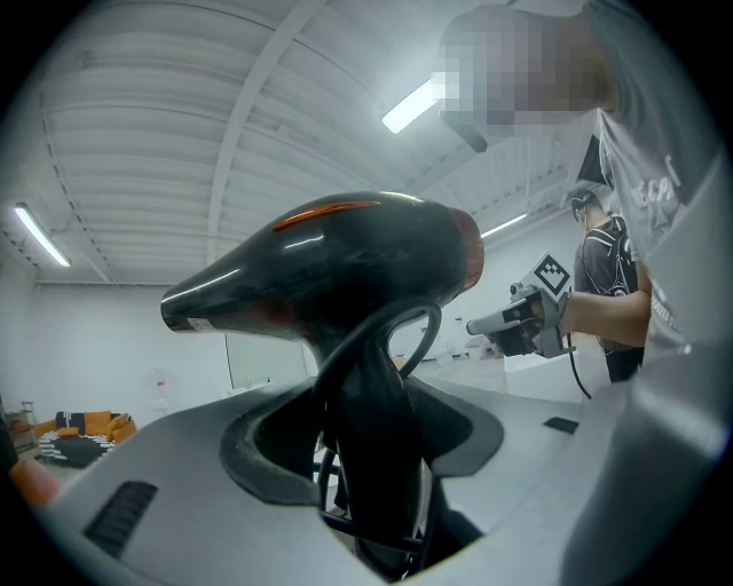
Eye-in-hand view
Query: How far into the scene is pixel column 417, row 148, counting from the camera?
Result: 1.25 meters.
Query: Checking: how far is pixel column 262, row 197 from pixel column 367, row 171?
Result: 1.01 meters.
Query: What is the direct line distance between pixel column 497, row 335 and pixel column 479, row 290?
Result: 4.06 meters.
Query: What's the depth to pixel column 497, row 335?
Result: 0.27 meters.
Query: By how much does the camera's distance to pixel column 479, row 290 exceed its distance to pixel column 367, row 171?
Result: 2.11 meters.
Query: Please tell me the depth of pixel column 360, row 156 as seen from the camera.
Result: 1.25 meters.
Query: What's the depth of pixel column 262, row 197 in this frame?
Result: 1.38 meters.
